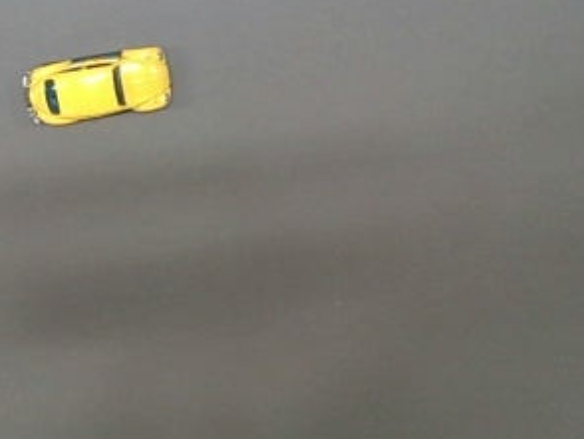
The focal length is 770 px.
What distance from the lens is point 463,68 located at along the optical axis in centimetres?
62.0

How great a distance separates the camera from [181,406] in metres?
0.67

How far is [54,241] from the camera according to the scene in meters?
0.60

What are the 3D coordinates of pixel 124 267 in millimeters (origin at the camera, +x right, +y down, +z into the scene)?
(-137, 39, 620)

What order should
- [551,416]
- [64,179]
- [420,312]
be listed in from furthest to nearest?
[551,416]
[420,312]
[64,179]

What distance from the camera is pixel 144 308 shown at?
24.96 inches

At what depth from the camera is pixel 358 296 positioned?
2.181 feet

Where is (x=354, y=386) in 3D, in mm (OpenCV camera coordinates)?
(51, 143, 690)

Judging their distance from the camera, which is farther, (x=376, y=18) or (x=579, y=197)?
(x=579, y=197)

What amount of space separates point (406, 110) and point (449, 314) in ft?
0.60

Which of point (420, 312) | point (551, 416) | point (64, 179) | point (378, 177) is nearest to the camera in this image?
point (64, 179)

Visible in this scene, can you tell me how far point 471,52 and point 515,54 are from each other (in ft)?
0.11

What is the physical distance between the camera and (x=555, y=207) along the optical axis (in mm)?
671

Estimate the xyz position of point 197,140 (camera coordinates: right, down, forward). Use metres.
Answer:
(-0.074, -0.062, 0.599)

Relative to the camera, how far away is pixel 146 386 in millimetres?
656

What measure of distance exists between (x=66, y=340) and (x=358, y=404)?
0.848ft

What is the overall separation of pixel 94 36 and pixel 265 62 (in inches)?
5.19

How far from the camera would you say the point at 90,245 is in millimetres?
609

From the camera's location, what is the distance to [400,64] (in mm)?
610

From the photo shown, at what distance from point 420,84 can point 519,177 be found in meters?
0.12

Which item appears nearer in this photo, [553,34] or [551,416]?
[553,34]

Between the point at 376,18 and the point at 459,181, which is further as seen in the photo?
the point at 459,181

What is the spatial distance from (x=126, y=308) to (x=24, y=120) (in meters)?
0.18
